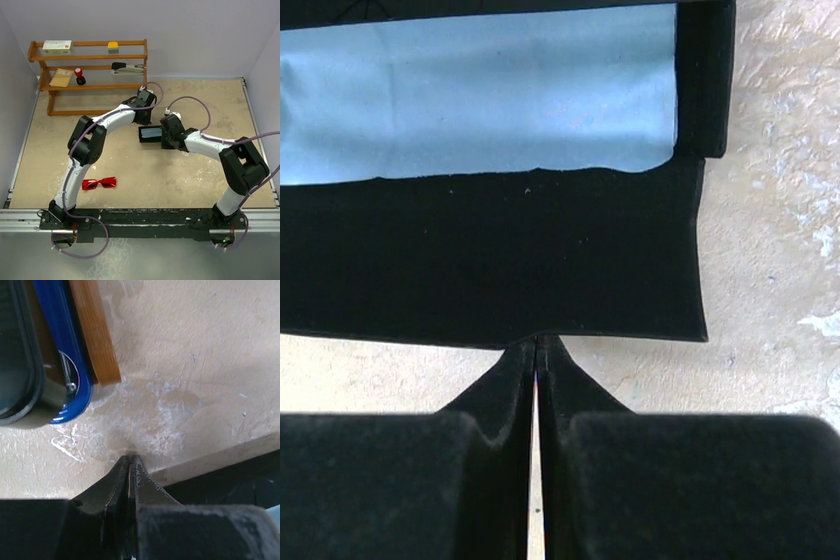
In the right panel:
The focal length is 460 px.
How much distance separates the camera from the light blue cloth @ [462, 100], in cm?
14 centimetres
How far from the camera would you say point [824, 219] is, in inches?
6 inches
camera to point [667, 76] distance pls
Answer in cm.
13 centimetres
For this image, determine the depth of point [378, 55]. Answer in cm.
14 centimetres
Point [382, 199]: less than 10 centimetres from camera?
No
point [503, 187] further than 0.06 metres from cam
Yes
